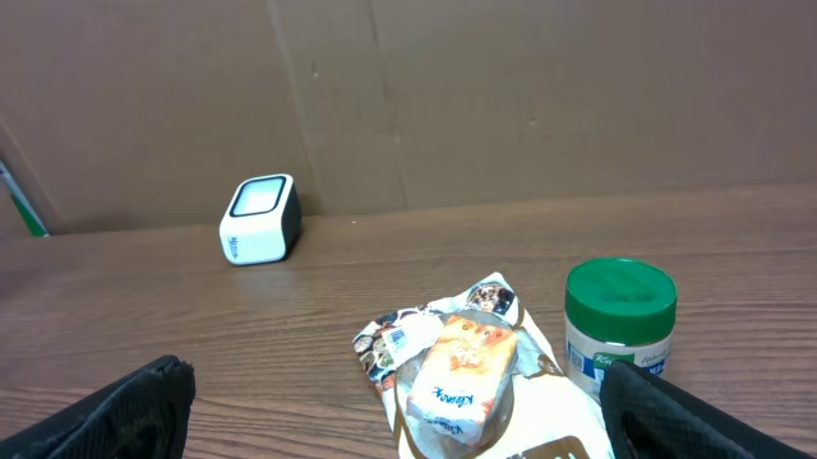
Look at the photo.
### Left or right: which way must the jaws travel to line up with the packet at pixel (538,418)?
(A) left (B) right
B

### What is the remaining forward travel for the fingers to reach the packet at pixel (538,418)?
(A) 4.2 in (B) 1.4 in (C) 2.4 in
A

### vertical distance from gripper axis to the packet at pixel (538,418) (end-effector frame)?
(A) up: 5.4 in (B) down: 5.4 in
B

